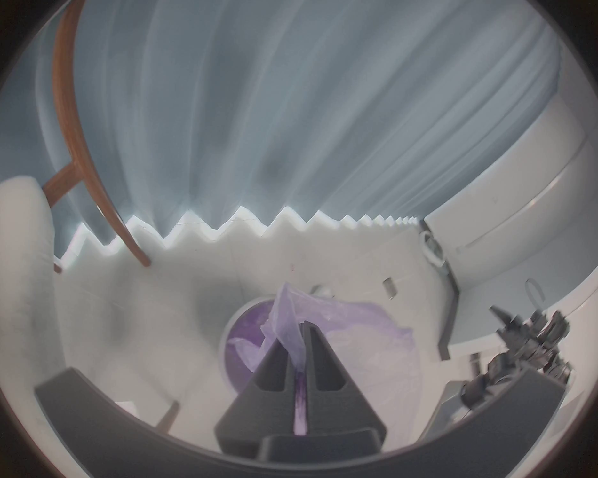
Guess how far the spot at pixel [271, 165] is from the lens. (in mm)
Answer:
470 mm
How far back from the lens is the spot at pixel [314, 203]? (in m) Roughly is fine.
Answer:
0.71 m
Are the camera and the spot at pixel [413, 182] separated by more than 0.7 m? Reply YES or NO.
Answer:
YES
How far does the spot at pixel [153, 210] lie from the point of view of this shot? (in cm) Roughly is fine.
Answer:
34 cm
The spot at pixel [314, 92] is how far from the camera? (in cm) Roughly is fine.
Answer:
30 cm
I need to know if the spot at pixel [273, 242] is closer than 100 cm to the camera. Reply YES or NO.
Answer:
YES
